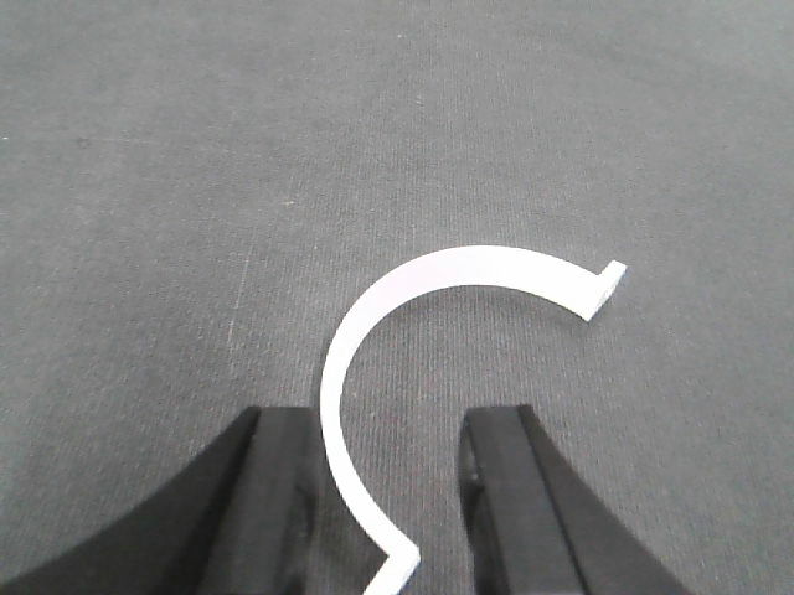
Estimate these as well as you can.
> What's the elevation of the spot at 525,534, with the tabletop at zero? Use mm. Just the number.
189
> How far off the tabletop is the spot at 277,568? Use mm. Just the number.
189
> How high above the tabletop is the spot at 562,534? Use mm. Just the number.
190
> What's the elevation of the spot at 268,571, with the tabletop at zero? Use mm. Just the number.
190
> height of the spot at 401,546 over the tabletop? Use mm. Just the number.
25
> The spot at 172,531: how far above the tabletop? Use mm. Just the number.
189
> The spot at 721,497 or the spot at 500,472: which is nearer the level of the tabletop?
spot at 721,497
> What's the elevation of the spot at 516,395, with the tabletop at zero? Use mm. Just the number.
0
